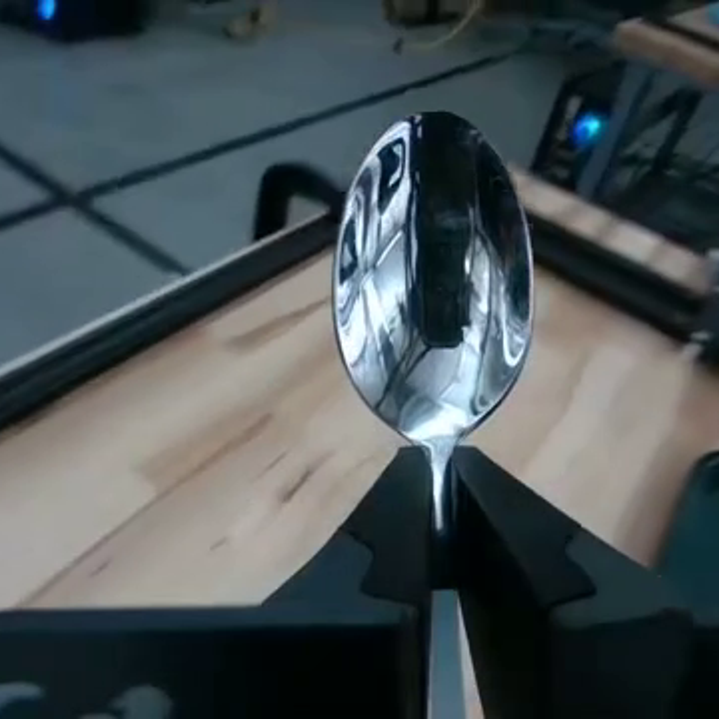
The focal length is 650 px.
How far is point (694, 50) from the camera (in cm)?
165.5
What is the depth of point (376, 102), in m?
3.315
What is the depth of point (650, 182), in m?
2.745
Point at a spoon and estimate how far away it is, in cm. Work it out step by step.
Position in the image: (432, 280)
Edge pixels: (334, 323), (530, 323)
Size in pixels = 530 - 334 = 196 px
Actual size ≈ 3.3 cm
Depth = focal length · actual size / size in pixels = 650 · 3.3 / 196 = 10.9 cm
